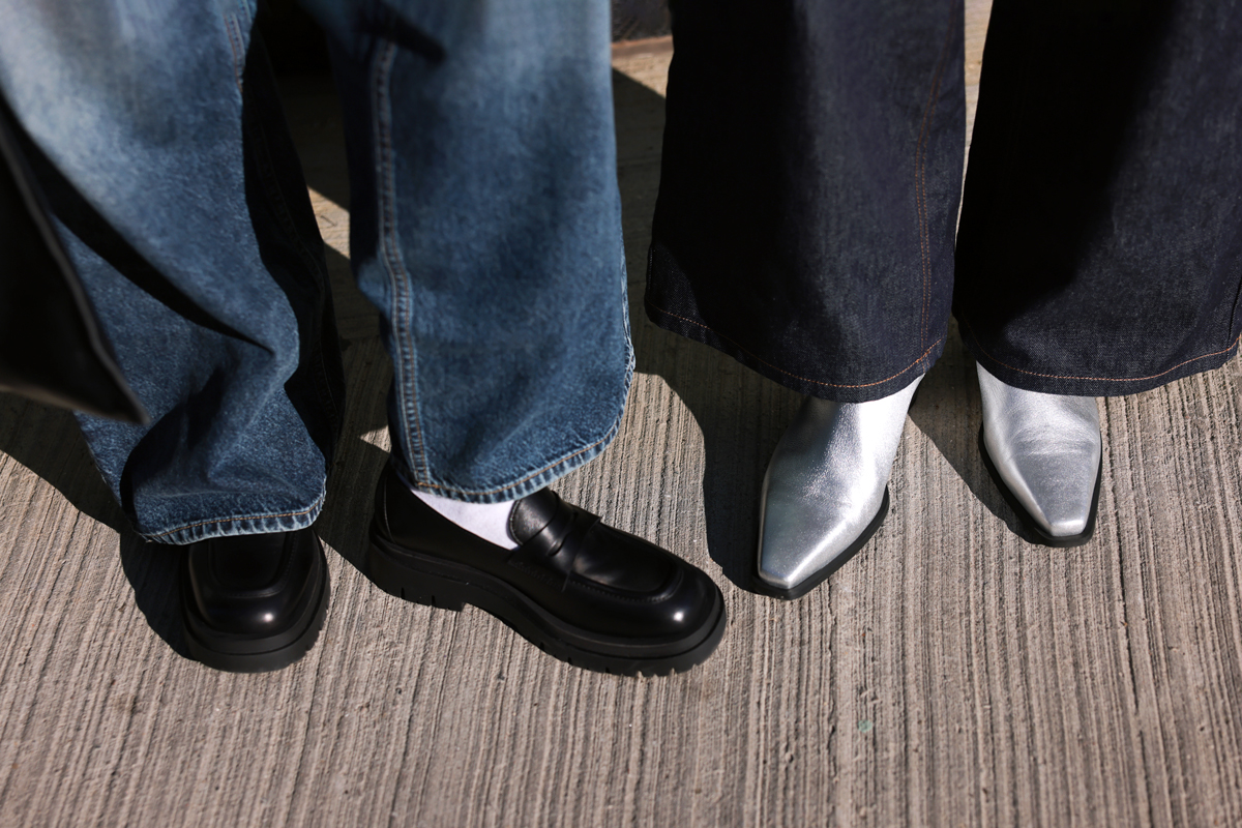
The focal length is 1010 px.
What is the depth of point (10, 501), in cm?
86.7
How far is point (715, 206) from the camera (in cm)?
70.7
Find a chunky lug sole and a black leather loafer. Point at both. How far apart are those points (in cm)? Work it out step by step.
Chunky lug sole: at (533, 617), depth ≈ 74.0 cm
Black leather loafer: at (553, 581), depth ≈ 72.1 cm
Offset across the image ≈ 3.3 cm
Depth offset = 74.0 - 72.1 = 1.9 cm
Distance = √(offset across the image² + depth offset²) = √(3.3² + 1.9²) = 3.8 cm
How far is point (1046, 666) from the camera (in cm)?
72.1
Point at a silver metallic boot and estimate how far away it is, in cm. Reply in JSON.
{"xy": [826, 488], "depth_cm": 78.9}
